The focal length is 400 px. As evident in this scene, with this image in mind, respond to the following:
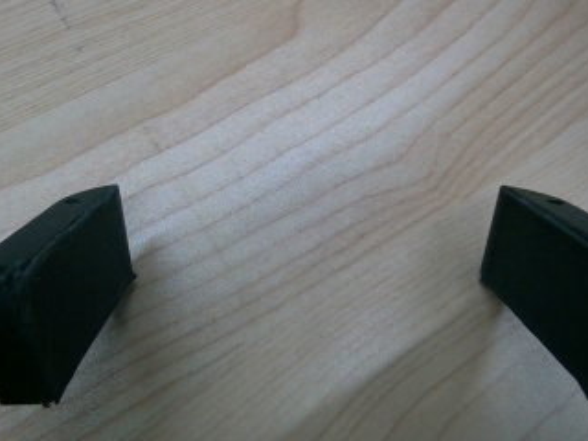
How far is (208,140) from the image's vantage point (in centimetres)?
11.7

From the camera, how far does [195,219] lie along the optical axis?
10.7 centimetres

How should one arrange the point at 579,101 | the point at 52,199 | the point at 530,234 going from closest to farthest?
the point at 530,234
the point at 52,199
the point at 579,101

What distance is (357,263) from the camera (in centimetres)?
10.5

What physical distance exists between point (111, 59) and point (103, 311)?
0.087m

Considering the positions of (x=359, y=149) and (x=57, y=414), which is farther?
(x=359, y=149)

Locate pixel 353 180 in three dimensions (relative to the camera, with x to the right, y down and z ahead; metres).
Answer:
(0.017, -0.011, 0.114)

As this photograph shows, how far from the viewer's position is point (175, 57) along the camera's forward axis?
128 mm

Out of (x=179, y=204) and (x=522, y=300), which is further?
(x=179, y=204)

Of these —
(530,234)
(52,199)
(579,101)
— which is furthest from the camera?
(579,101)

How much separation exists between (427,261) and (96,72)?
11.5cm

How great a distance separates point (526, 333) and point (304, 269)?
5.8cm

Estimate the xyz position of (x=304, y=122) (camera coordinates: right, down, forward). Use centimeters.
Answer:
(0.3, -3.0, 12.1)

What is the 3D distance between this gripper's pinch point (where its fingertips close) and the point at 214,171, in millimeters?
27

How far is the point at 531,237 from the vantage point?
0.261 feet

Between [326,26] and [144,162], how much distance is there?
7.7 centimetres

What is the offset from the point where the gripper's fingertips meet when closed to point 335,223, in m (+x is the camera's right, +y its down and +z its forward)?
(0.009, 0.005, 0.001)

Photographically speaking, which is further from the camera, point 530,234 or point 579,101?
point 579,101

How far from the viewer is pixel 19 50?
4.95 inches

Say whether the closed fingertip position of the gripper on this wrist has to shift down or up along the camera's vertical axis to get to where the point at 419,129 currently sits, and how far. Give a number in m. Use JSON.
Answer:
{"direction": "up", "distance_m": 0.023}

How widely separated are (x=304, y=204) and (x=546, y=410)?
76 millimetres

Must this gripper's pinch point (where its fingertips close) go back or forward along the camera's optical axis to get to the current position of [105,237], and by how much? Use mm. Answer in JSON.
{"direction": "back", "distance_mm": 28}

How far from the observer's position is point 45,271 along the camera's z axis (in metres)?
0.062

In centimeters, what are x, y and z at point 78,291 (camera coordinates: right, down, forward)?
(-3.9, 1.3, 7.0)

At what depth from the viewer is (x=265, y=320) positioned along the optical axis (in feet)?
0.322

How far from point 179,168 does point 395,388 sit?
0.081 m

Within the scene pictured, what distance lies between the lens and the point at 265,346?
0.096 metres
